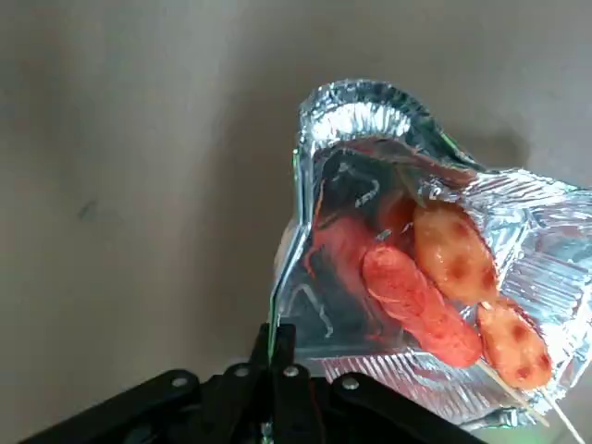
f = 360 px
Query: How far into the scene is the point at column 298, row 218, counting from the camera? Measure in inches. Just the number.
Result: 5.9
Query: Between the red-orange ingredients near column 420, row 291 and the crinkled pan near column 365, row 129, how far is it? Measure in inches. Just the number.
Result: 3.0
Query: quick q: the point at column 233, row 125 farther from cam than the crinkled pan near column 365, row 129?
Result: Yes.
Query: Could you estimate how far the red-orange ingredients near column 420, row 291 is from the camera? Measure in inches. Just the number.
Result: 6.4
